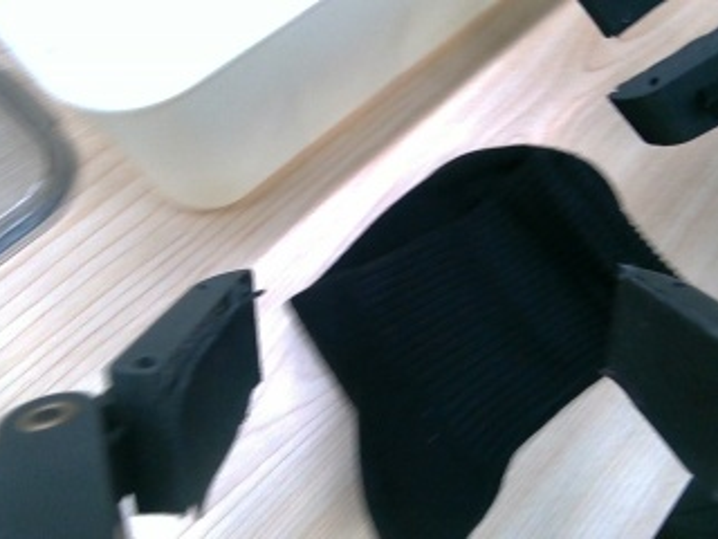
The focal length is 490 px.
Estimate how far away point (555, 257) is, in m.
0.183
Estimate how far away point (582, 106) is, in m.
0.231
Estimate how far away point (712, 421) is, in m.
0.072
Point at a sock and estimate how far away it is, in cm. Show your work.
Position in the image: (454, 315)
Opposite edges: (359, 435), (614, 198)
Apparent size = sqrt((614 - 359)**2 + (435 - 198)**2) = 348 px
Physical size ~ 12.6 cm
Depth = focal length * physical size / apparent size = 490 * 12.6 / 348 = 17.7 cm
